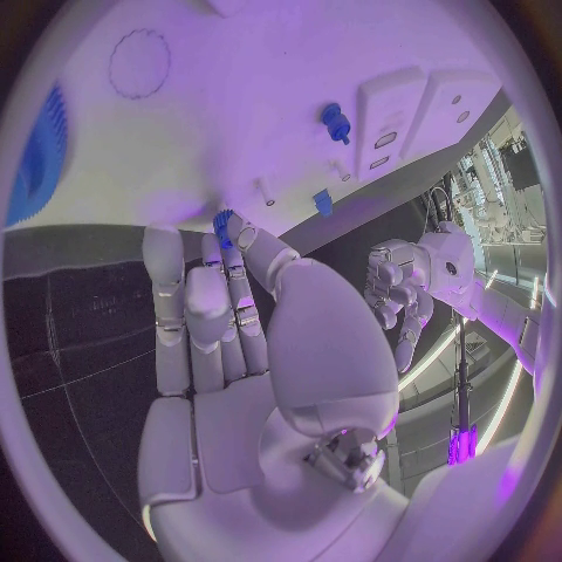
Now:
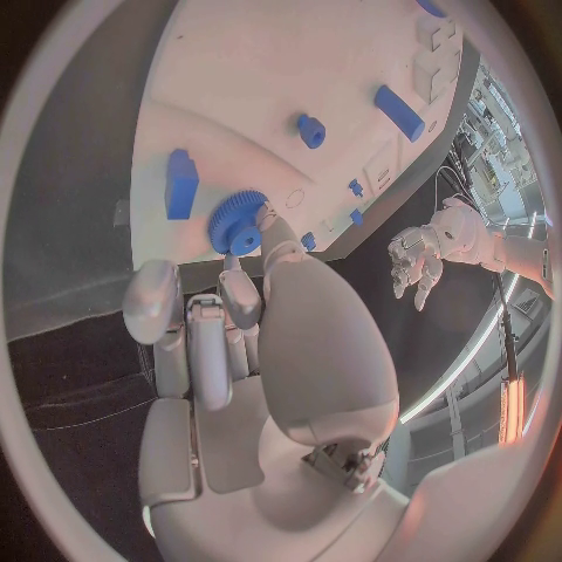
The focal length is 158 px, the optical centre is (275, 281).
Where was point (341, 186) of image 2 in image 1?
[303, 103]
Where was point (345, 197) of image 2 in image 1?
[311, 146]
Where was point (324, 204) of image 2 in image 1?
[259, 134]
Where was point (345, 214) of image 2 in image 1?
[306, 191]
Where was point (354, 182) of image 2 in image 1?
[334, 110]
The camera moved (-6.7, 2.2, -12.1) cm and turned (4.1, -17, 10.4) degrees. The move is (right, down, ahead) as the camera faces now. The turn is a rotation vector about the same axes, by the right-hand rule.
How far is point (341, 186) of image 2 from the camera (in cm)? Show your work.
In image 1: (303, 103)
Lens distortion: too large to triangulate
Estimated depth ≈ 18.8 cm
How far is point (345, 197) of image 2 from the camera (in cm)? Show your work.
In image 1: (311, 146)
Lens distortion: too large to triangulate
Estimated depth ≈ 22.1 cm
